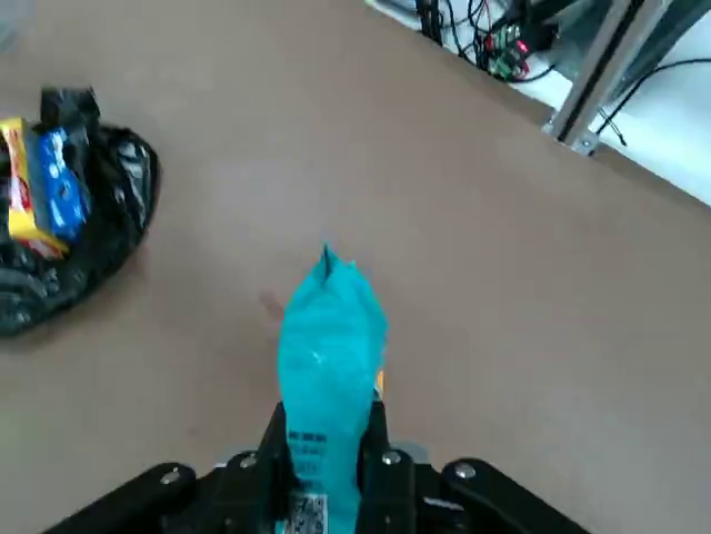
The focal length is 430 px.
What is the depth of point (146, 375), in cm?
62.1
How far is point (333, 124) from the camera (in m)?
0.681
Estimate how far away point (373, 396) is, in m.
0.139
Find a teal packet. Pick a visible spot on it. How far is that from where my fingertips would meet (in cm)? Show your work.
Where the fingertips would meet: at (333, 419), depth: about 15.6 cm
Teal packet: at (334, 328), depth: about 12.4 cm
Ahead = object depth - fingertip depth = 12.4 - 15.6 = -3.2 cm
Right of the fingertips: about 0.2 cm
Down from the fingertips: about -3.7 cm
Distance = sqrt(ahead^2 + right^2 + down^2) = sqrt((-3.2)^2 + 0.2^2 + (-3.7)^2) = 4.9 cm
